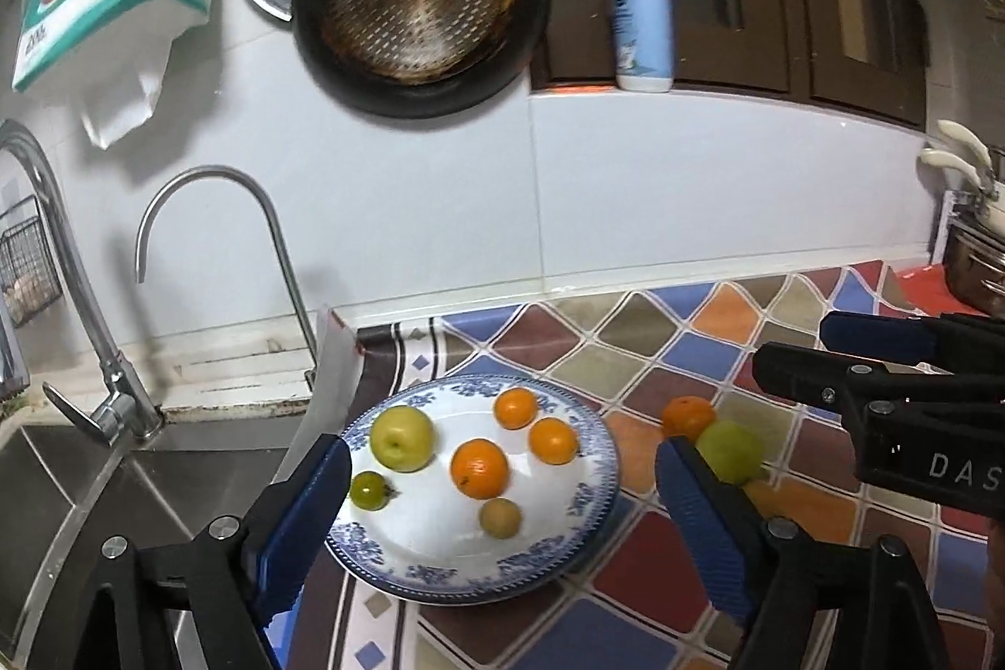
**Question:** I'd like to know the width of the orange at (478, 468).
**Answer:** ~0.039 m

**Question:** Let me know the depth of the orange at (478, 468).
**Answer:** ~0.266 m

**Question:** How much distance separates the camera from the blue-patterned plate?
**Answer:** ~0.245 m

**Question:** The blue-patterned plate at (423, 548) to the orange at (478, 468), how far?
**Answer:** ~0.064 m

